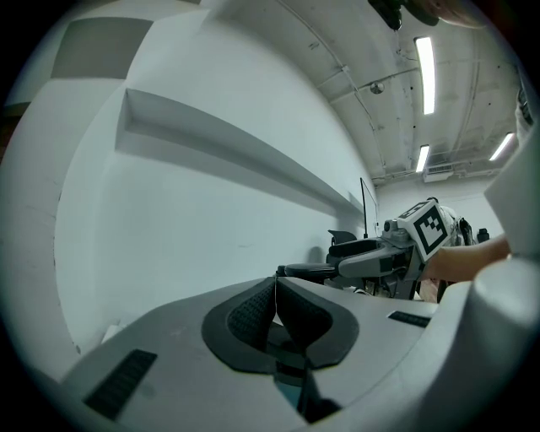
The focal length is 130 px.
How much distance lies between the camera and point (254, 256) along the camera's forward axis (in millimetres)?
583

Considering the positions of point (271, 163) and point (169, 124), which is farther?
point (271, 163)

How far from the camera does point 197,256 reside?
1.386 feet

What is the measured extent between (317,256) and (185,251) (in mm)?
886

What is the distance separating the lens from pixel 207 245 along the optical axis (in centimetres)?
45.4

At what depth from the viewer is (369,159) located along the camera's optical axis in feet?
8.334

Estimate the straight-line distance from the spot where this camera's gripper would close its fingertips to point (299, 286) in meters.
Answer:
0.026

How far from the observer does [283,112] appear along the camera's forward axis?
610 millimetres

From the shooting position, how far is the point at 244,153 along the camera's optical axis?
1.874 ft

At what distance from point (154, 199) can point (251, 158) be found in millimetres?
455

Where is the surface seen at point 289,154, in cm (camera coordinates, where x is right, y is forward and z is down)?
(8.8, 59.0, -29.9)

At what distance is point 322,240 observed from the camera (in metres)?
1.015

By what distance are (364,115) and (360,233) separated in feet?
6.637

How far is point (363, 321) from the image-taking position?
41mm

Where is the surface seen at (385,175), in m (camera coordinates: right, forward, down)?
(3.440, 3.036, -1.205)

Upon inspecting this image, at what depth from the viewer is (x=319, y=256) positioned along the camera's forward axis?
95.8cm

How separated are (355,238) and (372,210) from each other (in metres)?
0.871

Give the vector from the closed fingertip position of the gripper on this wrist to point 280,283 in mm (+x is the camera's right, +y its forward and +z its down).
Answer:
(-1, -14, 2)

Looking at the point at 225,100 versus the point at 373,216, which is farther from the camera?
the point at 373,216

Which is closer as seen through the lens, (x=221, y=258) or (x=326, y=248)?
(x=221, y=258)

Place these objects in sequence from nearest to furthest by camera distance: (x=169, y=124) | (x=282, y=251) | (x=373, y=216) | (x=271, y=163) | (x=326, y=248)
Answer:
(x=169, y=124)
(x=271, y=163)
(x=282, y=251)
(x=326, y=248)
(x=373, y=216)

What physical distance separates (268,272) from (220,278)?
25.1cm

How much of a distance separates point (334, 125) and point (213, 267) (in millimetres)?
1875

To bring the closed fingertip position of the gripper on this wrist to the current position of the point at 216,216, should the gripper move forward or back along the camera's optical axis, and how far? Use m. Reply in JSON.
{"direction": "forward", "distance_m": 0.378}

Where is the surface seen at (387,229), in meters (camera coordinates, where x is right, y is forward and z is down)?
(0.204, 0.179, 0.024)

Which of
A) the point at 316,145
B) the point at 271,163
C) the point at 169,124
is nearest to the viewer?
the point at 169,124

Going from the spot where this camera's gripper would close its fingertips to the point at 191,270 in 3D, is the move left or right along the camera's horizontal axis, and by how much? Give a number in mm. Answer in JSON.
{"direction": "left", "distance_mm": 301}
